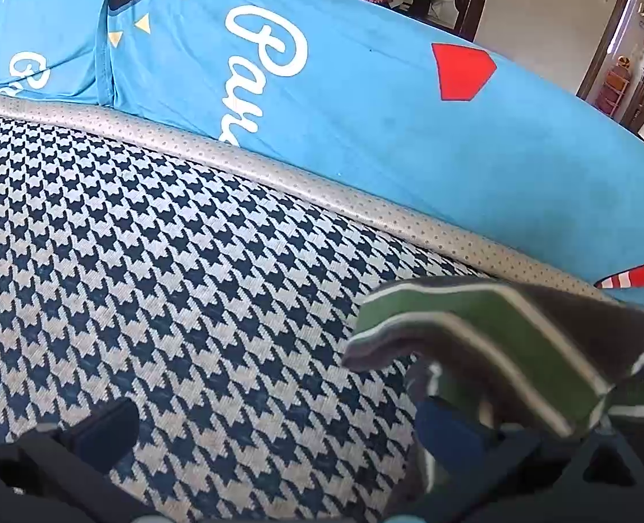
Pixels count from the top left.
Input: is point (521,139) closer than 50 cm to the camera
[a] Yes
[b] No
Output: [a] Yes
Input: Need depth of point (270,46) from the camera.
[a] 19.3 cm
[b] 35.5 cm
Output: [b] 35.5 cm
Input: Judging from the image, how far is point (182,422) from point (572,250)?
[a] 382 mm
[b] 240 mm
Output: [a] 382 mm
